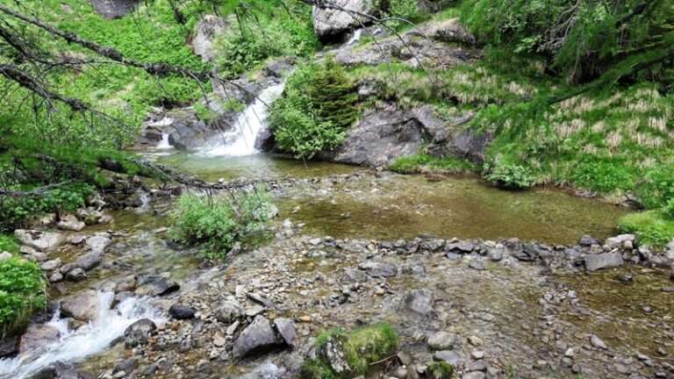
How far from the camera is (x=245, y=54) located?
21797 millimetres

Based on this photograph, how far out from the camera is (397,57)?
53.3 feet

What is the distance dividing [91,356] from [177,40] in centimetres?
3051

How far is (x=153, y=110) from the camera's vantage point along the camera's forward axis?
21.3 metres

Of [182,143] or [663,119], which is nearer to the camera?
[663,119]

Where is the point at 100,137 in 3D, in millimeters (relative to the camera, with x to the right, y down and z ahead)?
(-5942, -1312, 9273)

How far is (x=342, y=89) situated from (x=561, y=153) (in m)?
8.04

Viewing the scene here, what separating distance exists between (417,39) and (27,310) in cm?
1606

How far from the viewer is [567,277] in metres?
5.64

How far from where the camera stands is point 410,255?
6.55m

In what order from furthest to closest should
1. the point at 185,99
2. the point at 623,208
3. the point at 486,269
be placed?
the point at 185,99
the point at 623,208
the point at 486,269

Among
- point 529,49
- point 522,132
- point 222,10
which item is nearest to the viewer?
point 222,10

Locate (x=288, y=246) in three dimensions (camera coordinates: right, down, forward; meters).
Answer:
(-0.91, 1.08, 6.92)

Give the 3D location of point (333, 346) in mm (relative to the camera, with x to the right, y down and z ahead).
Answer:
(-41, 1630, 3842)

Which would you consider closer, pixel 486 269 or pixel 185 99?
pixel 486 269

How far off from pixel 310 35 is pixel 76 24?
19.4 m

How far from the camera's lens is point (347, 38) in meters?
23.2

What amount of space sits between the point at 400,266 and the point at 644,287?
11.3 feet

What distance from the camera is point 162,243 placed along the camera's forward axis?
7.23 m

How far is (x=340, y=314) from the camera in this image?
491cm

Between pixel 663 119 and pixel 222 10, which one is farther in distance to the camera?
pixel 663 119

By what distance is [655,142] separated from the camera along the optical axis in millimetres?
9742

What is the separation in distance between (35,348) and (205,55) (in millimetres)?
26802
